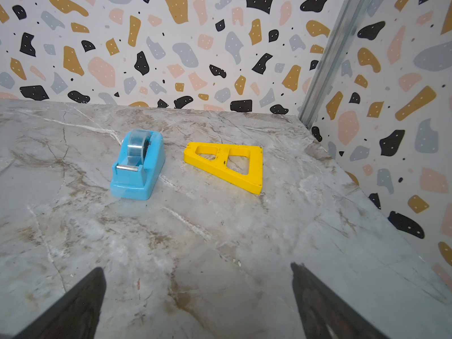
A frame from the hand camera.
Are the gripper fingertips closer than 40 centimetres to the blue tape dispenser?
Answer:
Yes.
